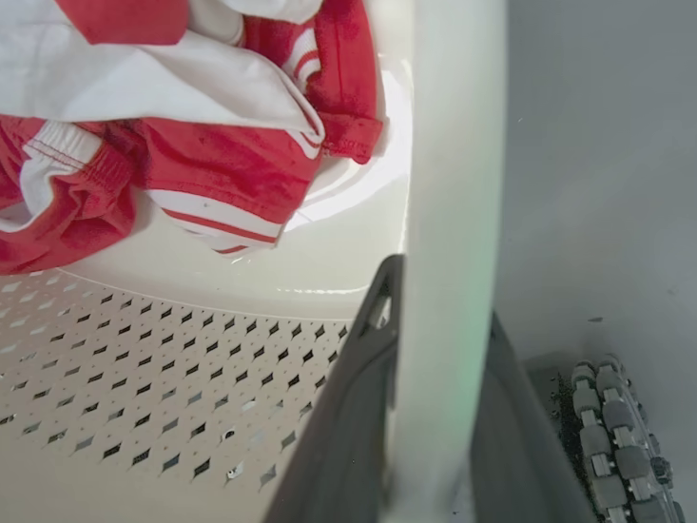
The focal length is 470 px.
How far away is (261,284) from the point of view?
25.1 centimetres

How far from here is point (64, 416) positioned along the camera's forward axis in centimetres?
21.6

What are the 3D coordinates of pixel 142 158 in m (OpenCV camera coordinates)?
(-0.090, -0.046, 0.220)

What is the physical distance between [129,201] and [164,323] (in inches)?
2.50

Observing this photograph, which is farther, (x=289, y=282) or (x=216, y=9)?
(x=289, y=282)

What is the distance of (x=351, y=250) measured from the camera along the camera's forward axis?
23.4 centimetres

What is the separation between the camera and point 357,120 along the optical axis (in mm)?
200

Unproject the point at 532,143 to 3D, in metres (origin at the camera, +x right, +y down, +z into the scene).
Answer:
(0.089, -0.058, 0.217)

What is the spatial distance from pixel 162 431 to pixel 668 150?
251 millimetres

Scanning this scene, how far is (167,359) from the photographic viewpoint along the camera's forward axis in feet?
0.777

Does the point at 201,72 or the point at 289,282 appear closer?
the point at 201,72

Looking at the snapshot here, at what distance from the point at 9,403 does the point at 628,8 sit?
1.030 feet

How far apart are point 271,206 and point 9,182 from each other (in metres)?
0.111

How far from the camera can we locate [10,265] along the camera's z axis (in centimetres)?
24.1

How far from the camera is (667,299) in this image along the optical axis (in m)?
0.218

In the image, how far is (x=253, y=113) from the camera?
7.19 inches
